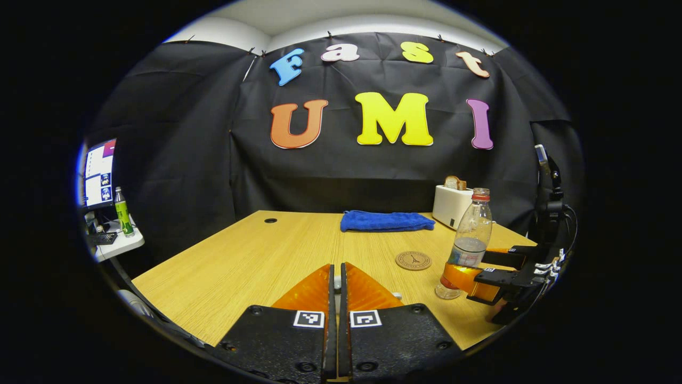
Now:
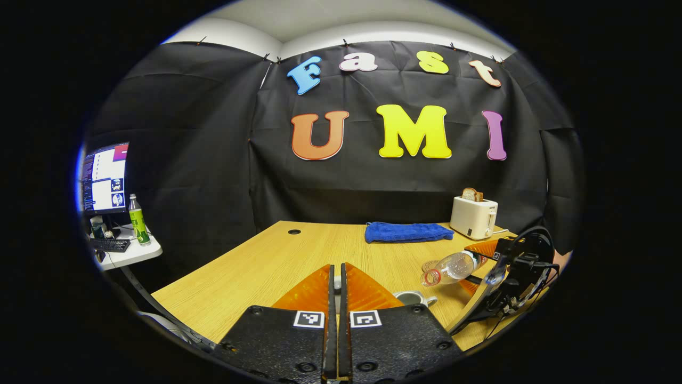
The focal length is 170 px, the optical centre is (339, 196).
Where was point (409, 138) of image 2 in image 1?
[389, 125]
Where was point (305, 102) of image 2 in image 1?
[285, 93]
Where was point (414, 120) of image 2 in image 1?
[394, 107]
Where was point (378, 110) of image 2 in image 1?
[357, 97]
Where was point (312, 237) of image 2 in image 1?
[287, 226]
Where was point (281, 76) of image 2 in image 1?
[264, 68]
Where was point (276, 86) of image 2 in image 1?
[259, 78]
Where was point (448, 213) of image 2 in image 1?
[430, 202]
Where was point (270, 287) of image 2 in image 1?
[234, 275]
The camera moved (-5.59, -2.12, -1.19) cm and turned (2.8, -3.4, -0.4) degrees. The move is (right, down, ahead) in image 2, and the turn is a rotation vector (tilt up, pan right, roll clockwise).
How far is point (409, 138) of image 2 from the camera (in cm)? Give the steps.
In image 1: (389, 125)
Lens distortion: too large to triangulate
Depth by eye ≈ 66.6 cm
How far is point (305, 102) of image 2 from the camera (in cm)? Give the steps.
In image 1: (285, 93)
Lens distortion: too large to triangulate
Depth by eye ≈ 79.5 cm
